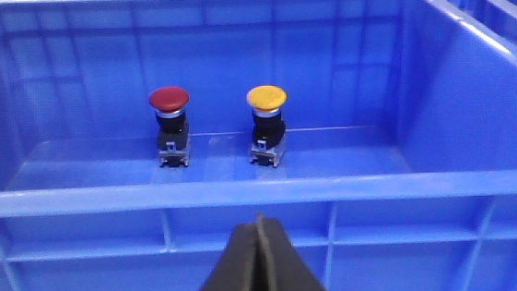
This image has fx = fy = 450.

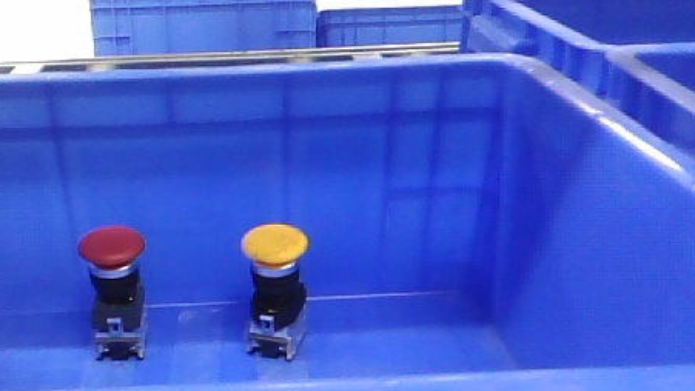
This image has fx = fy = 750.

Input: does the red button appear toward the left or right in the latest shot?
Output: left
